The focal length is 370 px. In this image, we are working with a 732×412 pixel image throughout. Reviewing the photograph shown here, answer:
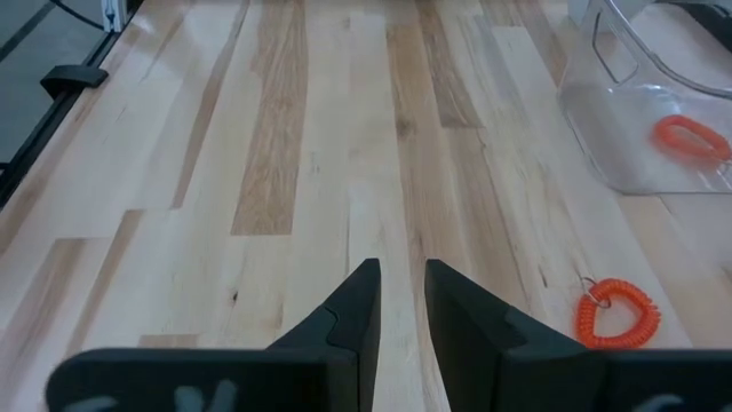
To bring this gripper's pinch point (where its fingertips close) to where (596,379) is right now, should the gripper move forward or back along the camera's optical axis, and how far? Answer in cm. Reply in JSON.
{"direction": "back", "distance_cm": 7.1}

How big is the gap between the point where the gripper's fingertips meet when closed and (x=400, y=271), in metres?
0.155

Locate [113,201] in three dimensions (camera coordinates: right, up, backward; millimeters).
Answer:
(-203, 6, -295)

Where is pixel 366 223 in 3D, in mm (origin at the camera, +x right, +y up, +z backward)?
(-1, -11, -285)

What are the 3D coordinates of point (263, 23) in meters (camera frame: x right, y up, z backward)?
(-0.130, 0.231, -0.460)

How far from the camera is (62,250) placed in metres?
0.268

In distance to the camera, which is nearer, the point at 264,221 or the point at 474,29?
the point at 264,221

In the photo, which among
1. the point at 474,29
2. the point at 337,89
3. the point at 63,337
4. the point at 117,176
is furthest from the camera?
the point at 474,29

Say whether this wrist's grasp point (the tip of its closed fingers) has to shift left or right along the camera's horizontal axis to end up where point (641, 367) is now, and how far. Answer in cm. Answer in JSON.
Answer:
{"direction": "right", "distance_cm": 1.6}

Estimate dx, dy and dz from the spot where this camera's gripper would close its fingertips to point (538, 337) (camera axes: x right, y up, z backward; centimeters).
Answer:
(1.8, -0.3, 4.7)

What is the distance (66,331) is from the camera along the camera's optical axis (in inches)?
9.22

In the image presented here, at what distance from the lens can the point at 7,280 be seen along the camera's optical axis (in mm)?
254

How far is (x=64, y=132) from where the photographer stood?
0.341m

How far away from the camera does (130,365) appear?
35mm

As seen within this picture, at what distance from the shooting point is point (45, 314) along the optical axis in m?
0.240

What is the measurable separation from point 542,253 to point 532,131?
13.4cm

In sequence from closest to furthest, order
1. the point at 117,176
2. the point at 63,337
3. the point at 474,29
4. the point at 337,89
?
the point at 63,337 → the point at 117,176 → the point at 337,89 → the point at 474,29

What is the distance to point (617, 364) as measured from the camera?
0.117 feet

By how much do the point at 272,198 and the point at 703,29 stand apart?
0.566 meters

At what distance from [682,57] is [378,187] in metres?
0.403

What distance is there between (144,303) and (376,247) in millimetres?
162

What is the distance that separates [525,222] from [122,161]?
34.1 centimetres

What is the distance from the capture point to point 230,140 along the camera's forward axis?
1.108 ft

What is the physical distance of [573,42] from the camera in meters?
0.440

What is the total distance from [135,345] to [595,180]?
0.366 metres

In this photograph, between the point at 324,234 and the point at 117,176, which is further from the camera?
the point at 117,176

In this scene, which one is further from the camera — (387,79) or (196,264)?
(387,79)
